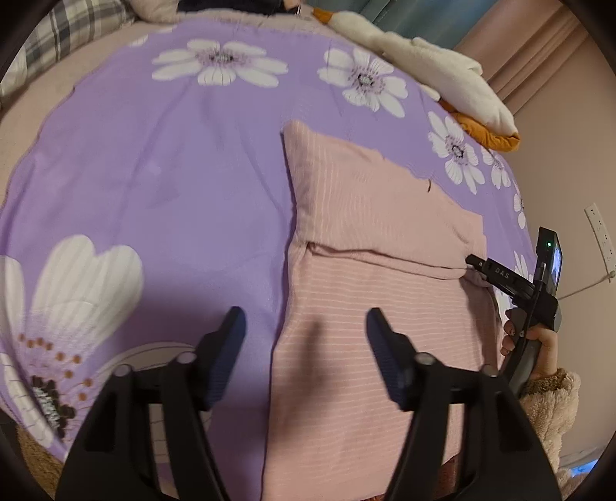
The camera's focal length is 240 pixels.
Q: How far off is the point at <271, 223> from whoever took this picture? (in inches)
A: 7.4 in
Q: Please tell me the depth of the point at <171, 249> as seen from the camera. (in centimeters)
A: 14.3 cm
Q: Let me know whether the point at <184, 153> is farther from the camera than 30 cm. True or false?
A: False
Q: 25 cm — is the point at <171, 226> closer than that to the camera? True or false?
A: True
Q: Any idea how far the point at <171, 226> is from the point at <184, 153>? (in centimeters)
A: 7.8 cm
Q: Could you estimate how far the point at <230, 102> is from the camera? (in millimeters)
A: 238 mm
